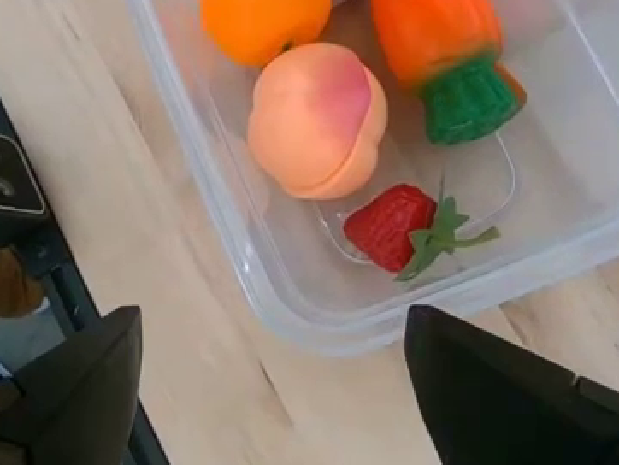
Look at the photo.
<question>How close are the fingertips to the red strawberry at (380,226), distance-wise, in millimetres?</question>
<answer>approx. 105 millimetres</answer>
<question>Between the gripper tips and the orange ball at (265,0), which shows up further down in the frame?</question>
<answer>the gripper tips</answer>
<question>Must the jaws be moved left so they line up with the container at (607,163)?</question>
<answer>no</answer>
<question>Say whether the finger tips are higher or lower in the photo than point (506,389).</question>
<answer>higher</answer>
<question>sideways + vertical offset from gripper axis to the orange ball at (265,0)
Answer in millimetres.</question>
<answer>2 millimetres right, then 64 millimetres up</answer>
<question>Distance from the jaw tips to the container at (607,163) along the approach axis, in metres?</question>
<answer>approx. 0.106 metres</answer>
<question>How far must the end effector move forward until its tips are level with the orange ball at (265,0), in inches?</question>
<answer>approx. 4.7 inches</answer>
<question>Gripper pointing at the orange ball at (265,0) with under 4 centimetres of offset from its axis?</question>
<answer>no</answer>
